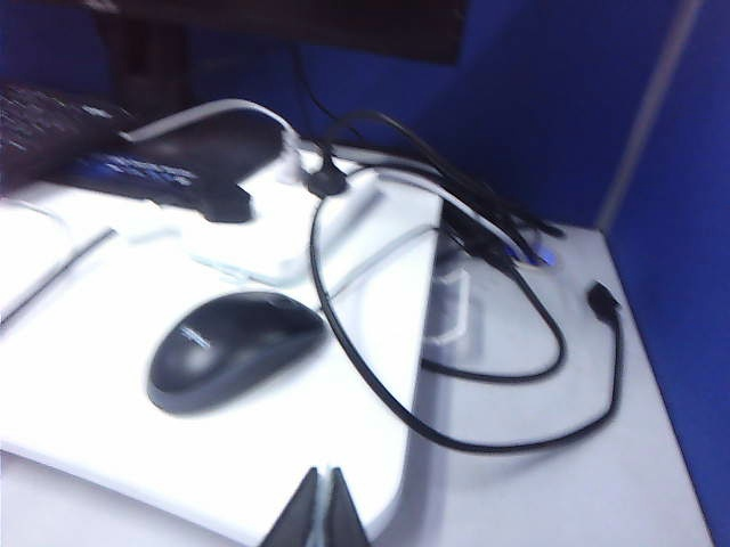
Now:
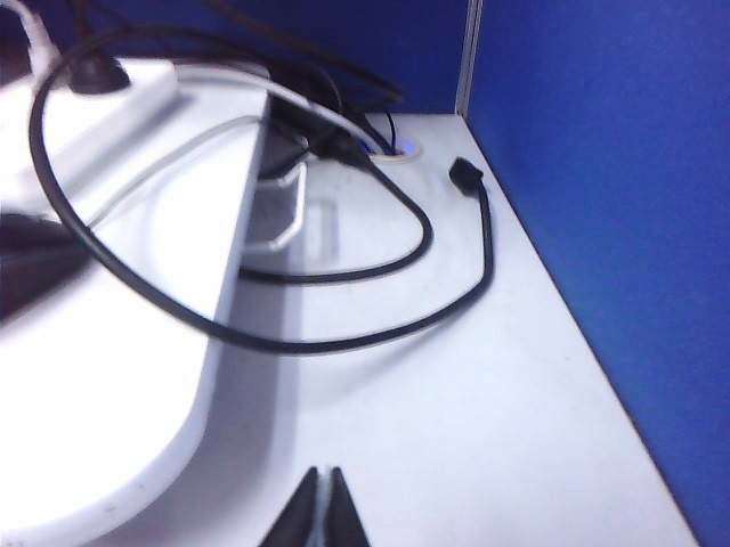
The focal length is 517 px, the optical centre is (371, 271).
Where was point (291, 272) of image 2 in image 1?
[443, 364]
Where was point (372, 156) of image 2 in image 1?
[517, 263]
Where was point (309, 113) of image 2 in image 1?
[473, 222]
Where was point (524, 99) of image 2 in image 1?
[672, 253]
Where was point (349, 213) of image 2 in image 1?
[494, 316]
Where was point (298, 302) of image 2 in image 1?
[449, 393]
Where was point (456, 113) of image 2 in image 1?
[598, 229]
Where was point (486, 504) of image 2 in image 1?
out of view
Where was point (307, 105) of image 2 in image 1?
[472, 215]
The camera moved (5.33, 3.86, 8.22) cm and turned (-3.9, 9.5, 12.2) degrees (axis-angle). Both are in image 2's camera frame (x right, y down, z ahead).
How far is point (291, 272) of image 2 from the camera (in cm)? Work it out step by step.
In image 1: (443, 364)
Lens distortion: small
Without the rotation = (443, 364) rotated by (3.9, -9.5, -12.2) degrees = (371, 319)
Shift in x = 371 - 291 = 80 px
Pixels from centre = 371 - 371 = 0 px
Depth = (focal length · move right - pixels from centre · move ahead) / shift = (517 · 5.33 - 0 · 8.22) / 80 = (2755.61 - 0) / 80 = 2755.61 / 80 = 34.4 cm
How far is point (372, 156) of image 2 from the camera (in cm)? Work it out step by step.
In image 1: (517, 263)
Lens distortion: small
Without the rotation = (517, 263) rotated by (3.9, -9.5, -12.2) degrees = (420, 208)
Shift in y = 208 - 156 = 52 px
Pixels from centre = 208 - 271 = -63 px
Depth = (focal length · move down - pixels from centre · move ahead) / shift = (517 · 3.86 - (-63) · 8.22) / 52 = (1995.62 - (-517.86)) / 52 = 2513.48 / 52 = 48.3 cm
